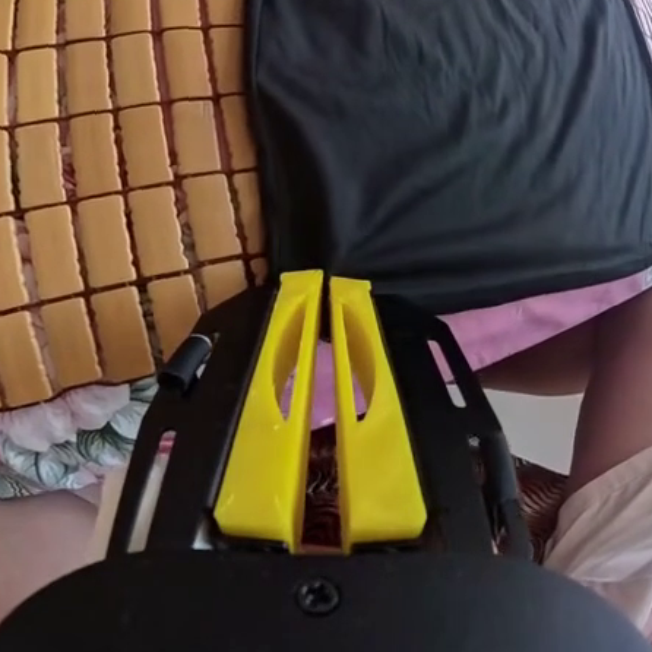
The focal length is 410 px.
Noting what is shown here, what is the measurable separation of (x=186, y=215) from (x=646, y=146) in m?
0.50

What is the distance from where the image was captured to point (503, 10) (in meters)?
0.26

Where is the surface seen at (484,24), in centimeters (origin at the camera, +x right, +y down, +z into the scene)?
(12.9, -23.8, 25.6)

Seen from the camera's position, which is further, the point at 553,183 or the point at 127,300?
the point at 553,183

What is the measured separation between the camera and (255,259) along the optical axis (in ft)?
0.71

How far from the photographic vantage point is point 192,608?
4.9 centimetres

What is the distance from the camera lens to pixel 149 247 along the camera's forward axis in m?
0.19

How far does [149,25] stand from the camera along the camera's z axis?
18.0 cm

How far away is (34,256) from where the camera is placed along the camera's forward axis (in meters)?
0.17

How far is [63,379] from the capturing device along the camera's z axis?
0.18m

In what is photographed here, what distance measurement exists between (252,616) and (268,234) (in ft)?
0.63

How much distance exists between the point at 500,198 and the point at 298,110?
16.0cm

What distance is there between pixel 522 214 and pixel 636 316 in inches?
14.36

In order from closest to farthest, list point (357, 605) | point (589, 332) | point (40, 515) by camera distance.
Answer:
point (357, 605) < point (40, 515) < point (589, 332)

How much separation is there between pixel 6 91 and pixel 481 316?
347 millimetres

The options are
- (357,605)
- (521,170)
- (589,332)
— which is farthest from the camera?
(589,332)

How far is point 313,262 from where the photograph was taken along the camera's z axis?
228 millimetres

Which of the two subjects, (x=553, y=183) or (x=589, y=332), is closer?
(x=553, y=183)

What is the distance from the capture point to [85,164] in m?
0.18

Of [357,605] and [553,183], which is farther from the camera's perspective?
[553,183]

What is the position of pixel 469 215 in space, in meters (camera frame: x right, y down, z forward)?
(0.100, -0.074, 0.265)

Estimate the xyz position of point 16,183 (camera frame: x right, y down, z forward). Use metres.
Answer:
(-0.159, -0.067, 0.166)

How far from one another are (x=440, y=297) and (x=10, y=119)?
27.8 cm
